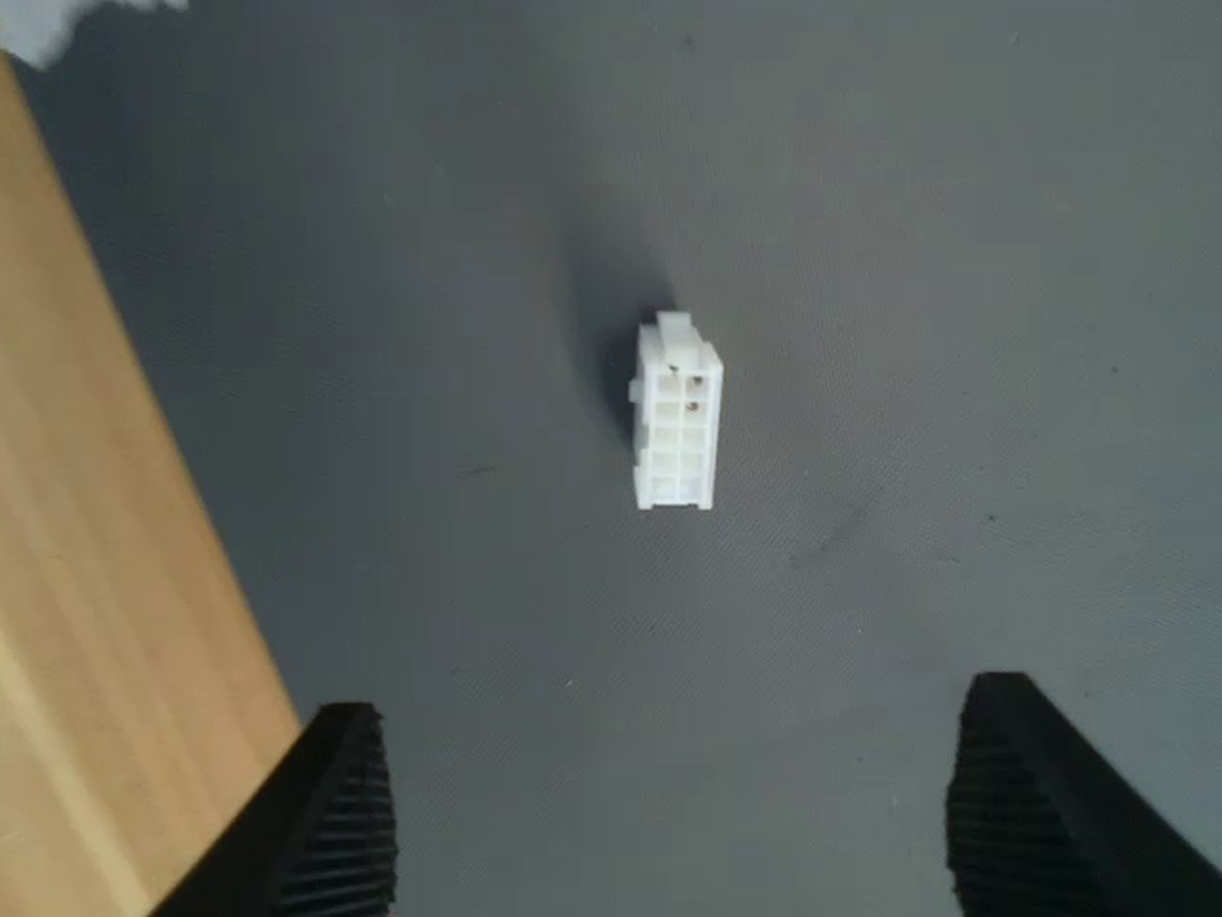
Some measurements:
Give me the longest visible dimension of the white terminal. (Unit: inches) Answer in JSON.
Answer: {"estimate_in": 1.3}
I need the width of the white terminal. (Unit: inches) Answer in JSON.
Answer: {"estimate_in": 0.5}
